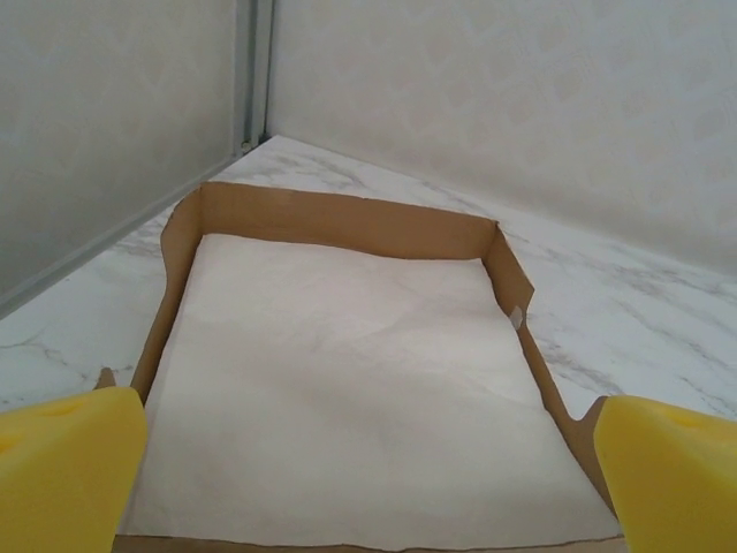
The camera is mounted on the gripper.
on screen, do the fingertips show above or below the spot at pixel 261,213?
In the picture, the fingertips are below the spot at pixel 261,213.
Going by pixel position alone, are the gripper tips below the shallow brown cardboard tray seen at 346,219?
Yes.
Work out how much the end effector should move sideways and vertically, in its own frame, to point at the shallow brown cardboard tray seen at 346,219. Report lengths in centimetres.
Move 1.9 cm to the left and 4.3 cm down.
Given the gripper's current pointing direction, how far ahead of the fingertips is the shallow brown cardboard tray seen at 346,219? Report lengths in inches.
8.3 in in the pointing direction.
